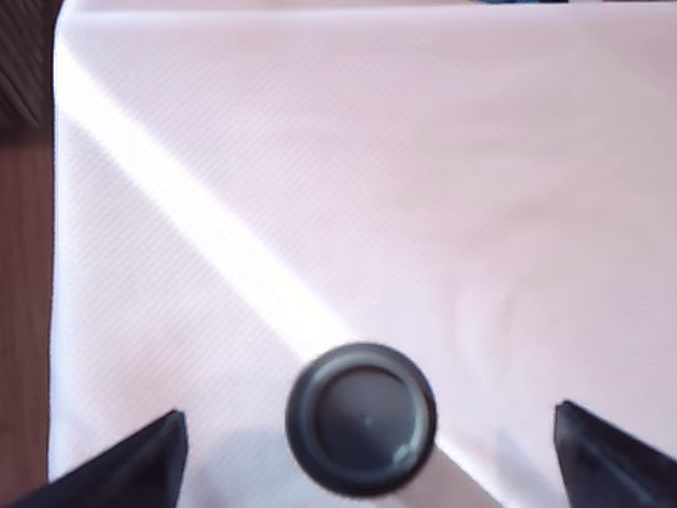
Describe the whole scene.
A dark, round object with a raised rim sits on a white cloth-like surface, between two dark gripper jaws. A bright diagonal streak of light crosses the surface, and a strip of brown shows along the left edge.
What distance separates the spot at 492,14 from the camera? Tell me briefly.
Its depth is about 26.4 cm.
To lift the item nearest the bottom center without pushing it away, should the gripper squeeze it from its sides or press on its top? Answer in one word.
Sides
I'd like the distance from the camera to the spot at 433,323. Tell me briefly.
23.3 cm or so.
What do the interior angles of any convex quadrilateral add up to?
They add up to 360 degrees.
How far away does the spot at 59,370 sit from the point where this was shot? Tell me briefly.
About 21.8 cm from the camera.
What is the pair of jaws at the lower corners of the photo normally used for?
They are used to grasp and hold objects.
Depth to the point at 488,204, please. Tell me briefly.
Maybe 24.4 cm.
